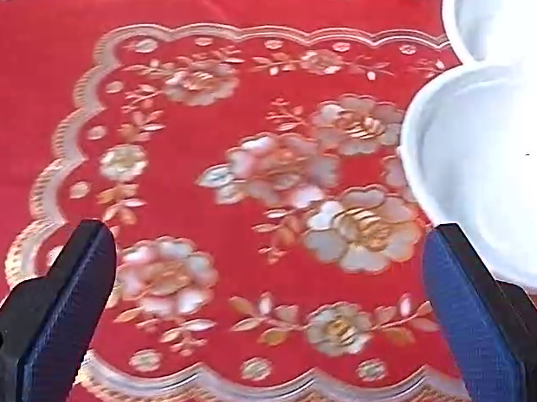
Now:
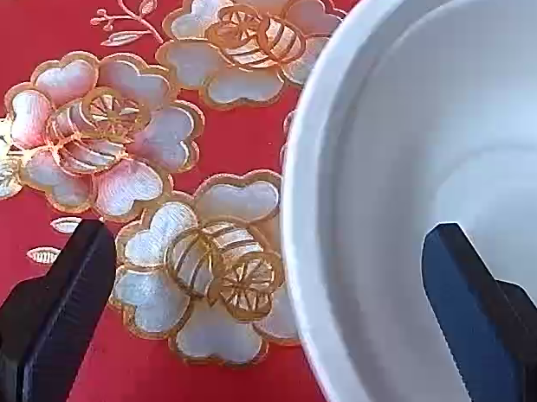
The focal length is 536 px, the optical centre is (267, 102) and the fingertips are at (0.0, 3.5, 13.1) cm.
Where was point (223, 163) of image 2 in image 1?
[353, 182]
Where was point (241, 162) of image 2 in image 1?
[362, 181]
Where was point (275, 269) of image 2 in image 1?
[388, 227]
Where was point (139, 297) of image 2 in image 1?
[319, 244]
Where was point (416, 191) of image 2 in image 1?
[451, 188]
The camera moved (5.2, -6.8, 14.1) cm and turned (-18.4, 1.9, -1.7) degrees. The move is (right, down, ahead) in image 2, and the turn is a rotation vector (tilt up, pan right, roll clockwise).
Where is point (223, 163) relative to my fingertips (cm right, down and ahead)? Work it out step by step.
Match in image 1: (353, 182)
Lens distortion: small
Without the rotation = (353, 182) rotated by (18.4, -1.9, 1.7) degrees = (335, 11)
Disparity in y = 11 - 163 = -152 px
Pixels from centre = 11 - 102 = -91 px
Depth = (focal length * move down - pixels from centre * move ahead) / disparity = (536 * (-6.8) - (-91) * 14.1) / (-152) = (-3644.8 - (-1283.1)) / (-152) = -2361.7 / (-152) = 15.5 cm
Right of the camera = (x - centre x) * depth / focal length = (223 - 267) * 15.5 / 536 = -1.3 cm
Down from the camera = (y - centre y) * depth / focal length = (163 - 102) * 15.5 / 536 = 1.8 cm
Offset = (right, down, depth) - fingertips = (-1.3, 1.8, 15.5) - (0.0, 3.5, 13.1) = (-1.3, -1.7, 2.4) cm
Between the fingers? no
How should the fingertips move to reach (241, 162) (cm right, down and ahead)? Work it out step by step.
Match in image 1: (362, 181)
Lens distortion: small
Without the rotation = (362, 181) rotated by (18.4, -1.9, 1.7) degrees = (344, 10)
Disparity in y = 10 - 162 = -152 px
Pixels from centre = 10 - 102 = -92 px
Depth = (focal length * move down - pixels from centre * move ahead) / disparity = (536 * (-6.8) - (-92) * 14.1) / (-152) = (-3644.8 - (-1297.2)) / (-152) = -2347.6 / (-152) = 15.4 cm
Right of the camera = (x - centre x) * depth / focal length = (241 - 267) * 15.4 / 536 = -0.7 cm
Down from the camera = (y - centre y) * depth / focal length = (162 - 102) * 15.4 / 536 = 1.7 cm
Offset = (right, down, depth) - fingertips = (-0.7, 1.7, 15.4) - (0.0, 3.5, 13.1) = (-0.7, -1.8, 2.3) cm
Between the fingers? no
